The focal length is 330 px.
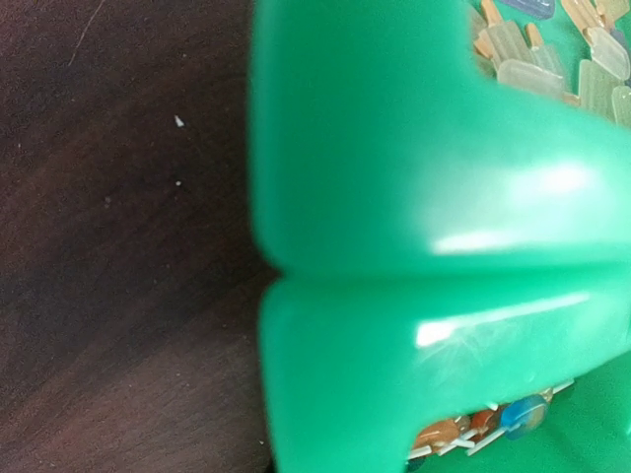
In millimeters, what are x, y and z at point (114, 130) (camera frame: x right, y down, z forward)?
(-74, -41, 97)

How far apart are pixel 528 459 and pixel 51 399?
22.3cm

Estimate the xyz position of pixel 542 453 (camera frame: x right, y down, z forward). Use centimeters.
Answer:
(9.7, 9.2, 10.5)

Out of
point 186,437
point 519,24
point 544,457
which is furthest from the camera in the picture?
point 186,437

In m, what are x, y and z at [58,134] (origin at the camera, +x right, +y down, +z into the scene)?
(-0.099, -0.042, 0.092)

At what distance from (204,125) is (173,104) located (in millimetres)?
14

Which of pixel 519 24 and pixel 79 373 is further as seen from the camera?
pixel 79 373

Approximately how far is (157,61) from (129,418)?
151 mm

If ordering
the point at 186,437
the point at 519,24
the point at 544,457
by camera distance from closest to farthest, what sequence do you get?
1. the point at 519,24
2. the point at 544,457
3. the point at 186,437

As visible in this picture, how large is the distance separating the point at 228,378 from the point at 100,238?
7.5cm

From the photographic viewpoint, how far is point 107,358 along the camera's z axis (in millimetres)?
114

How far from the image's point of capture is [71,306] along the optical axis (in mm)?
107

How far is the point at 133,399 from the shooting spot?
0.120 metres

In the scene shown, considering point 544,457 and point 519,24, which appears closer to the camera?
point 519,24

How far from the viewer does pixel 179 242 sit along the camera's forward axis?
110mm

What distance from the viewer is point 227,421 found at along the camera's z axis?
0.130 metres

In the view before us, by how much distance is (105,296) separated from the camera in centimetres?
10.9

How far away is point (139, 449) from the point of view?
12.7 centimetres

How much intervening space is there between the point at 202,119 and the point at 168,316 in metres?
0.073

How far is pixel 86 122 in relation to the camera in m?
0.094

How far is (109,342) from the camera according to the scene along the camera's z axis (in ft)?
0.371

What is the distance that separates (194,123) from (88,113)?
0.141ft
